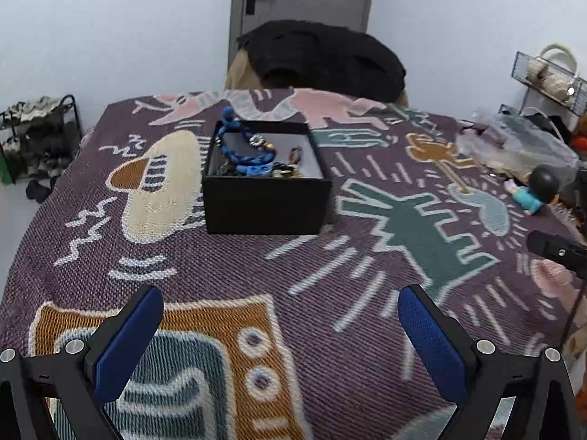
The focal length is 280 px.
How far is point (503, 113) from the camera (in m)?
0.478
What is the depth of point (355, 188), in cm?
32.2
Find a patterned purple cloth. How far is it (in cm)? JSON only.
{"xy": [282, 361], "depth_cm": 16.0}
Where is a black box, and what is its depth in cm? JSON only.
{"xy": [242, 204], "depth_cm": 22.7}
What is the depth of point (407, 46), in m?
1.240
